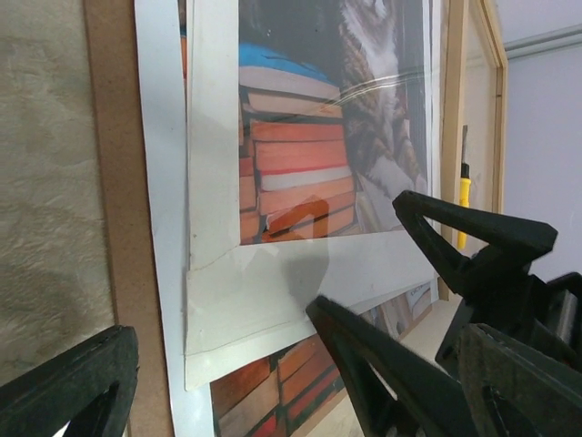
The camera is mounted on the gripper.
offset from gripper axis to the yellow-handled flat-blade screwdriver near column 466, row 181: Right by 7.6 inches; down by 2.5 inches.
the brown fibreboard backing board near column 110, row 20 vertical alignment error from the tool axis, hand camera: Up by 3.1 inches.
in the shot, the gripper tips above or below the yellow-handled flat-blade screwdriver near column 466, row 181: Below.
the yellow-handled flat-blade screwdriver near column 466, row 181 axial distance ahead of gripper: 12.3 inches.
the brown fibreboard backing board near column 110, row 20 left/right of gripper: Left.
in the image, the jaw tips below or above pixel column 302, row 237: Below.
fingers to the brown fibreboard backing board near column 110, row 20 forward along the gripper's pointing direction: 1.9 inches.
